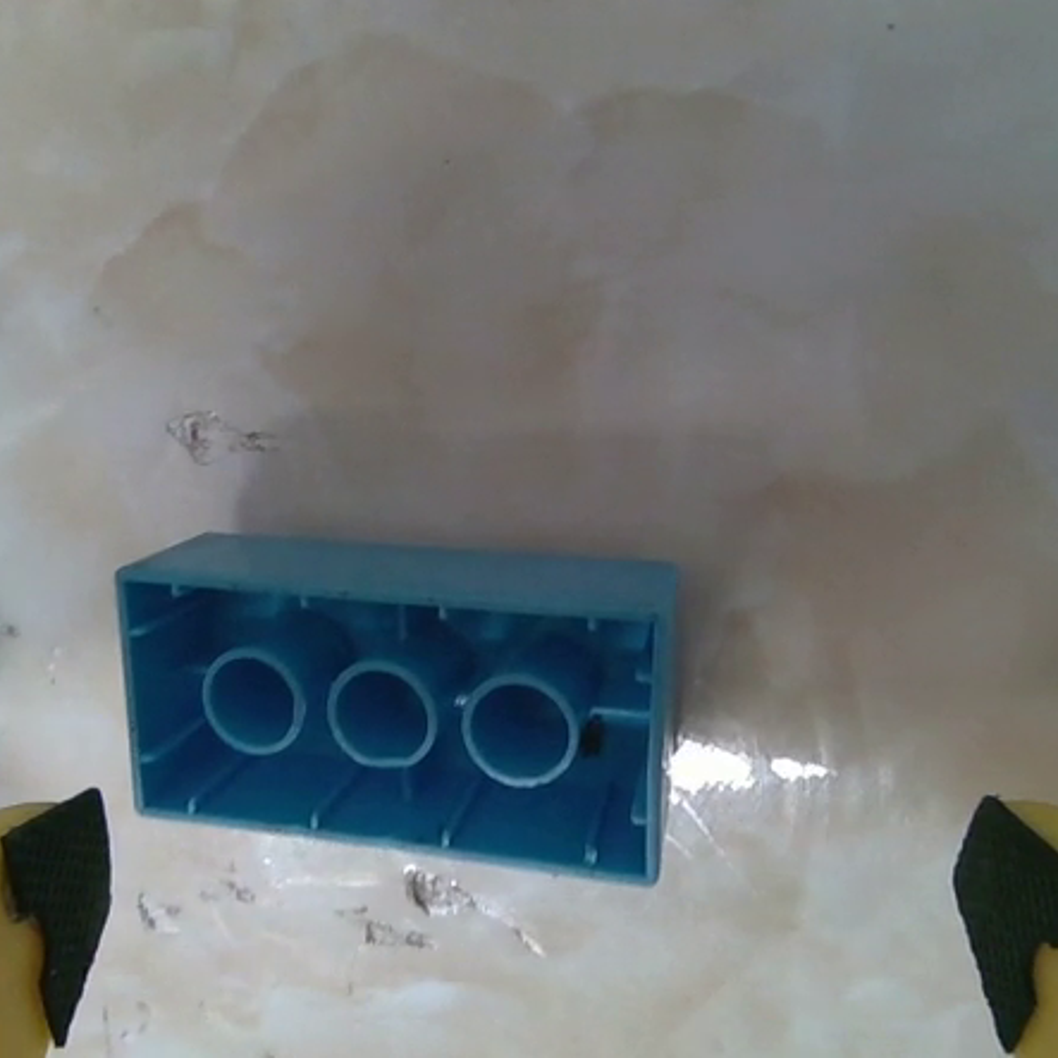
Prompt: how long is the thing, the blue lego @ (452, 700)
Report lengths in centimeters.
Response: 6.6

Prompt: Would you mind estimating how wide the blue lego @ (452, 700) is (centimeters)?
Response: 3.6

Prompt: Estimate the distance from the camera to the blue lego @ (452, 700). Report lengths in centimeters.
Response: 11.2

